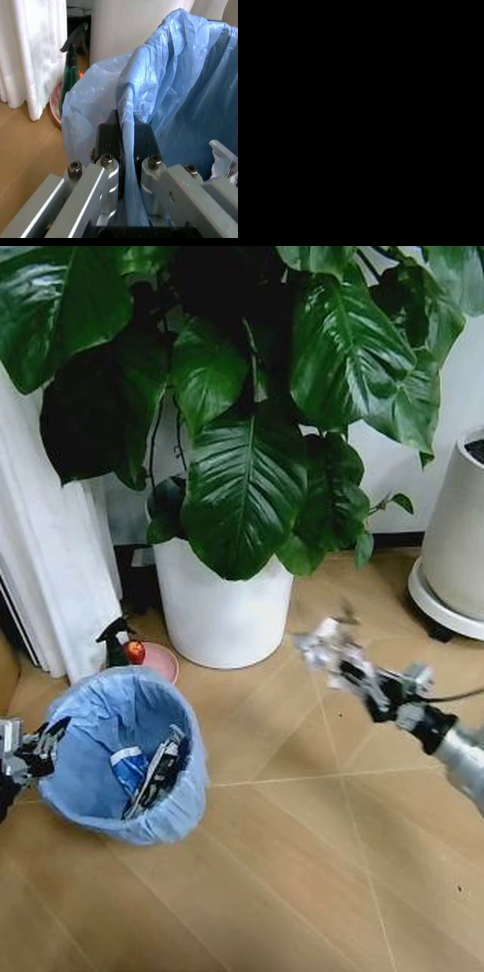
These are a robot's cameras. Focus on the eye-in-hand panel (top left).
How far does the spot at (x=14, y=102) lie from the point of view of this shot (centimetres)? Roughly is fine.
49 centimetres
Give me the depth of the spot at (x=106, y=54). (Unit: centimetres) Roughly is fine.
59 centimetres
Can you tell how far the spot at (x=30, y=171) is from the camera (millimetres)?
418 millimetres
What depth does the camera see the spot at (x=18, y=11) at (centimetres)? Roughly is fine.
34 centimetres
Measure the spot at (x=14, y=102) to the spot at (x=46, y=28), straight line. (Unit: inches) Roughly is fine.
8 inches
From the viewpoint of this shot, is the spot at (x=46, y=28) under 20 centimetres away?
nope
